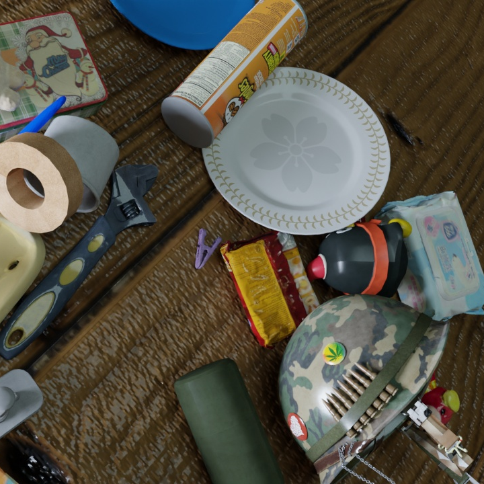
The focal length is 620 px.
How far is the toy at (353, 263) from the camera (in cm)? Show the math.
Opposite edges: (308, 264), (407, 264)
Actual size: about 12.3 cm
Size in the image = 407 - 308 = 99 px
Distance = focal length * actual size / size in the image = 620 * 12.3 / 99 = 77.0 cm
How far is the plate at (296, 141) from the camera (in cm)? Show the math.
Opposite edges: (360, 95), (248, 219)
Actual size: about 21.1 cm
Size in the image = sqrt((360 - 248)^2 + (219 - 95)^2) = 167 px
Distance = focal length * actual size / size in the image = 620 * 21.1 / 167 = 78.3 cm
